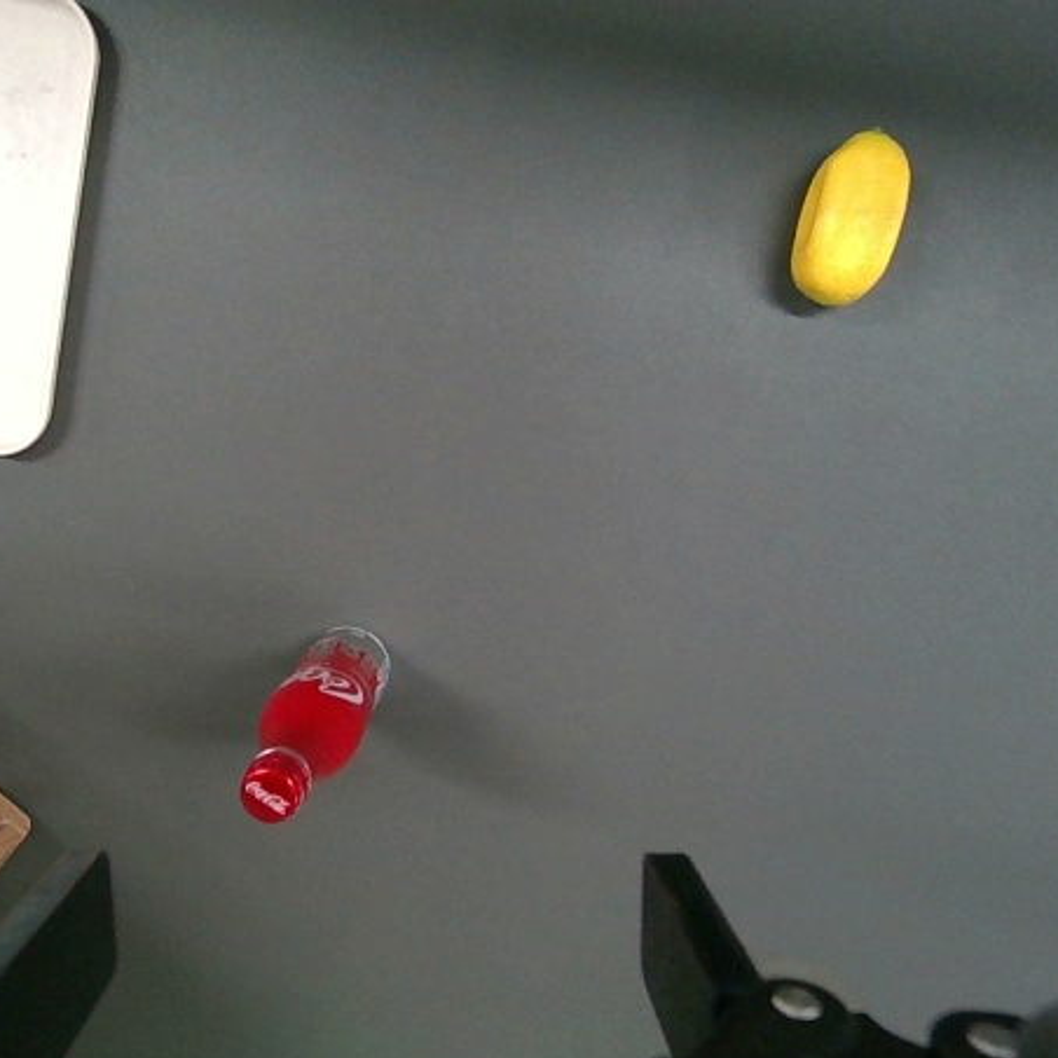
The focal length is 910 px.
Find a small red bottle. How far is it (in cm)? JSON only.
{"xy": [314, 719], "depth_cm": 44.4}
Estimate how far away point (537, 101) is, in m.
0.504
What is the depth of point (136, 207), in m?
0.532
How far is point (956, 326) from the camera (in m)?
0.508
